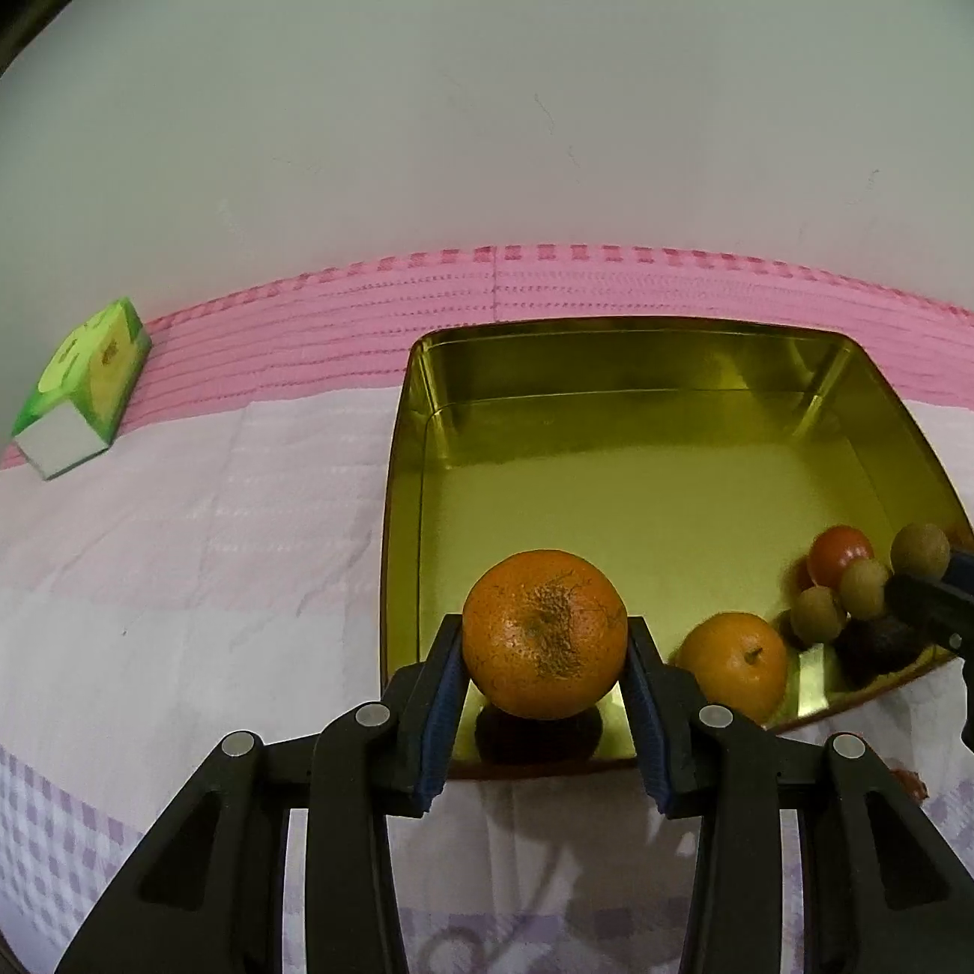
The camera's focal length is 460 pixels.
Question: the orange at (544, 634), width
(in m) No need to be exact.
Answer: 0.04 m

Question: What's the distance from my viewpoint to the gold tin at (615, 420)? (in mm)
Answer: 226 mm

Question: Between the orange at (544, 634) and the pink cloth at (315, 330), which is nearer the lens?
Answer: the orange

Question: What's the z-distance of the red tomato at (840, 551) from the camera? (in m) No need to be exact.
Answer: 0.16 m

